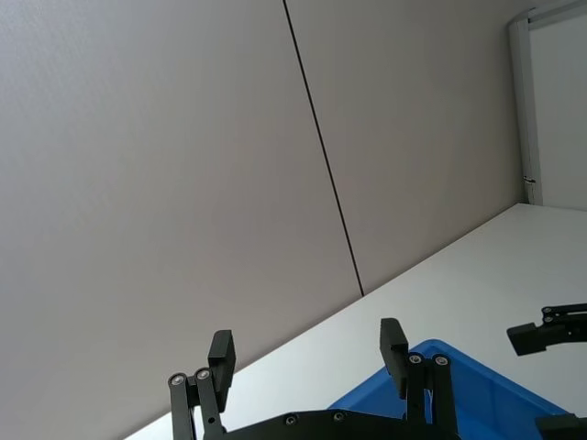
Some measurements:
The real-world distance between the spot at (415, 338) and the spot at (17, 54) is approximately 0.555 m.
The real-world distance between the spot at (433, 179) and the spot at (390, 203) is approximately 0.103 m.
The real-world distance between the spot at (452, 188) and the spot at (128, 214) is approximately 0.545 m.
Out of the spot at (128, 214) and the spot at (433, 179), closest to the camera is the spot at (128, 214).
